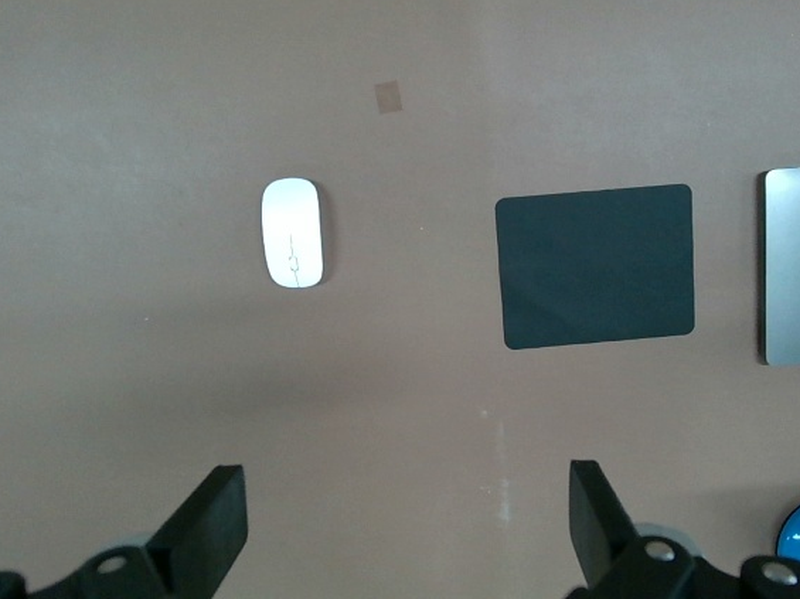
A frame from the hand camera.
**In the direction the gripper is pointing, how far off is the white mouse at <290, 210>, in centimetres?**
The white mouse at <290, 210>: 40.0cm.

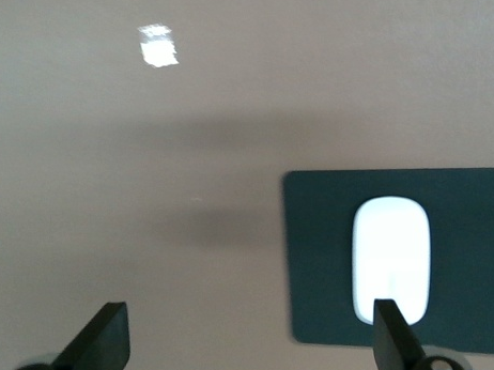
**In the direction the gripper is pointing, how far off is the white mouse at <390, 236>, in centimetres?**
The white mouse at <390, 236>: 17.1cm.

